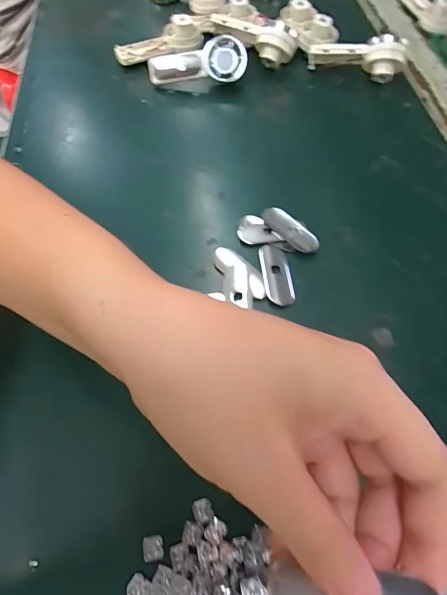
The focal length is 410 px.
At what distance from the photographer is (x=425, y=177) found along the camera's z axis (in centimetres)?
34.5

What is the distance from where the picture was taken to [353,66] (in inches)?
16.44

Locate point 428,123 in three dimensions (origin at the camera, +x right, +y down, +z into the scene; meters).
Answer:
(0.193, -0.164, 0.381)

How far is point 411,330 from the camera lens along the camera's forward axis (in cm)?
27.0

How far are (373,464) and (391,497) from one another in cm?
1.1

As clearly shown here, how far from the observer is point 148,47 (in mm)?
439

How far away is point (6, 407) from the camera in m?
0.28

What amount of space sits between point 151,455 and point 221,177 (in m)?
0.34

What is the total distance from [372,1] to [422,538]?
23.24 inches

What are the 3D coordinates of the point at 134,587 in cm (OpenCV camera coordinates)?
(-4.3, 14.1, 19.7)

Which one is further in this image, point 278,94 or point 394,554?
point 278,94

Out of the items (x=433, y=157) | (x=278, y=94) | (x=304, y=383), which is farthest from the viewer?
(x=278, y=94)

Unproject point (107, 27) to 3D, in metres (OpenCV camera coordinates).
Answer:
(-0.141, -0.330, 0.493)

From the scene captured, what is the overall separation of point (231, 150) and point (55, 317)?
36.7 centimetres

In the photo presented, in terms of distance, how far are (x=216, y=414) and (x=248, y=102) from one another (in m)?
0.38

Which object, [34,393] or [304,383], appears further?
[34,393]

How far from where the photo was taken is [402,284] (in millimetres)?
289

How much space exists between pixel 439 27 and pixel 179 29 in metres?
0.30

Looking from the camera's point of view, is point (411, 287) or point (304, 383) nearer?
point (304, 383)

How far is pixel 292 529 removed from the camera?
0.12 metres

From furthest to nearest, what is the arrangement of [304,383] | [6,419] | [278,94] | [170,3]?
[170,3]
[278,94]
[6,419]
[304,383]

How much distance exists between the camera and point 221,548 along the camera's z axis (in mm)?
206

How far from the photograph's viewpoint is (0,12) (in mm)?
758
